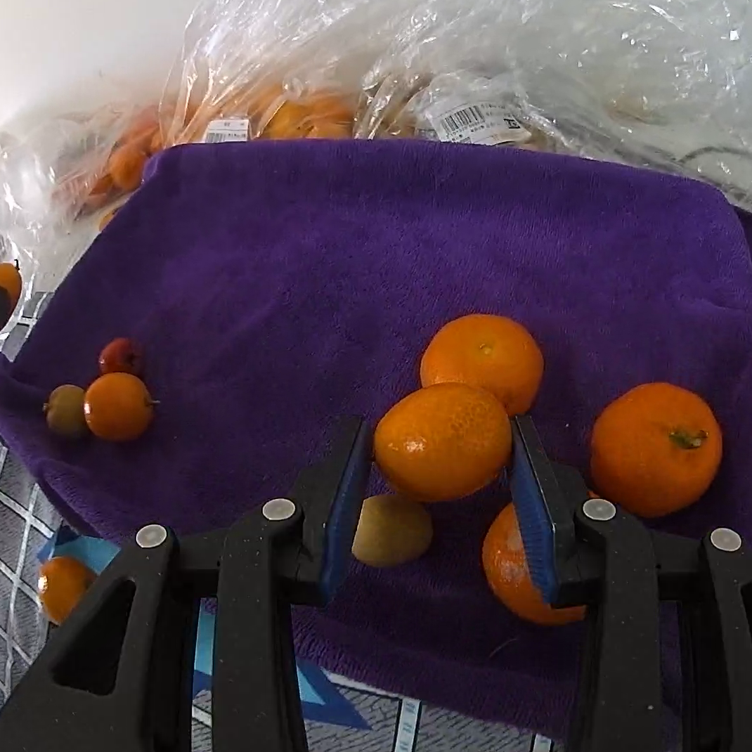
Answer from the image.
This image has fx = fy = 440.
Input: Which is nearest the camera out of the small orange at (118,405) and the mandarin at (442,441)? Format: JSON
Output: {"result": "mandarin"}
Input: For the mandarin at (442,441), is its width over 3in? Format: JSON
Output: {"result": false}
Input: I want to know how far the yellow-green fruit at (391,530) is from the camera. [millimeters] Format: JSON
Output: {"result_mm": 110}
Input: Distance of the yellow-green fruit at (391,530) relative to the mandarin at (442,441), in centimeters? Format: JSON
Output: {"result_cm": 3.5}
